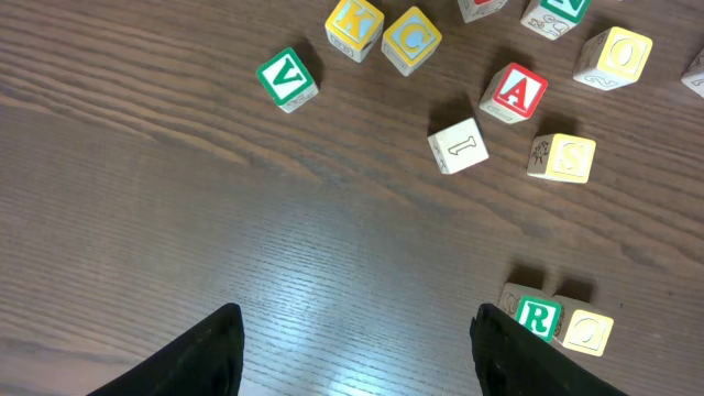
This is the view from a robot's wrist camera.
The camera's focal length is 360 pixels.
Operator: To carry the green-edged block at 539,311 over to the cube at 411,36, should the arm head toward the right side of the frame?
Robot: no
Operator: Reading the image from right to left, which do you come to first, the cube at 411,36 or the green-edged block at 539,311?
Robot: the green-edged block
